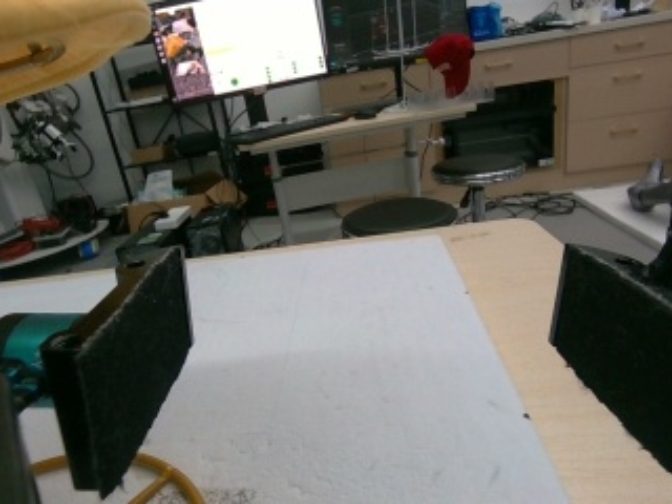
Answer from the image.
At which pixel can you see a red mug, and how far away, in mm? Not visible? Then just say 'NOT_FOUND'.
NOT_FOUND
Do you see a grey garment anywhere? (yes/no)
No.
Is it more than 200mm from the camera to the point at (616, 282)? (yes/no)
No.
I'd like to know the distance between the point at (521, 223) and the point at (374, 450). Use a full sentence.
The vector from the point at (521, 223) to the point at (374, 450) has a length of 364mm.
From where this photo was taken, how far away is the stand at pixel (145, 477)? Use a full sentence. Not visible? Then just say 'NOT_FOUND'.
From the viewpoint of this photo, the stand at pixel (145, 477) is 205mm away.
